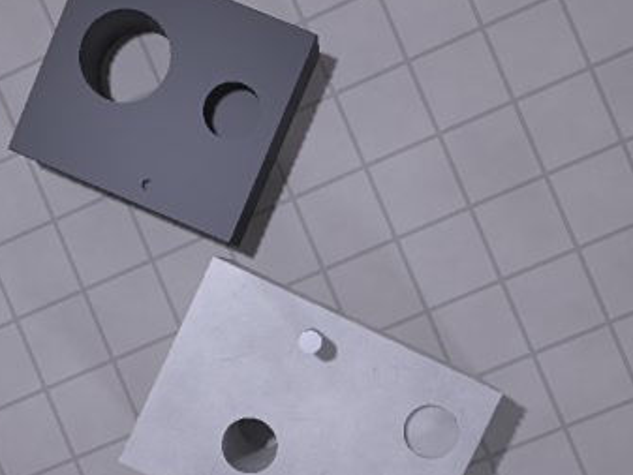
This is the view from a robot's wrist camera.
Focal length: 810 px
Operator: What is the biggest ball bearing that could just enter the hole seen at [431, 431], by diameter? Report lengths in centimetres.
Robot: 2.4 cm
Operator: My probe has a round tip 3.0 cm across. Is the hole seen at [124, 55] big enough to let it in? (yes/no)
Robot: yes
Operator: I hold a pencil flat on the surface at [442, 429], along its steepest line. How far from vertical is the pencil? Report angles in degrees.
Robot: 90 deg
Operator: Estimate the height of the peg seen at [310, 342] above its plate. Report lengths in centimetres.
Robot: 2.2 cm
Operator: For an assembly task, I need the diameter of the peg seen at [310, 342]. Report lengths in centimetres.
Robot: 0.9 cm
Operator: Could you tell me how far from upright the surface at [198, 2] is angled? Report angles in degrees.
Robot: 90 deg
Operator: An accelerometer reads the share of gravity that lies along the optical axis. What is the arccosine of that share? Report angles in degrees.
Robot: 4 deg
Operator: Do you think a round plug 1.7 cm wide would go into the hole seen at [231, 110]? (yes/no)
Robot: yes
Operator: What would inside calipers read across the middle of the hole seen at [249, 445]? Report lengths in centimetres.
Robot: 2.5 cm
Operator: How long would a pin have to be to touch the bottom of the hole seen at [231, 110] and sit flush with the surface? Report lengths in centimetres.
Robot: 1.4 cm
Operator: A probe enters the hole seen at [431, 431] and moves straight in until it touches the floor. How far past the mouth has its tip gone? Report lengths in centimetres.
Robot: 0.6 cm
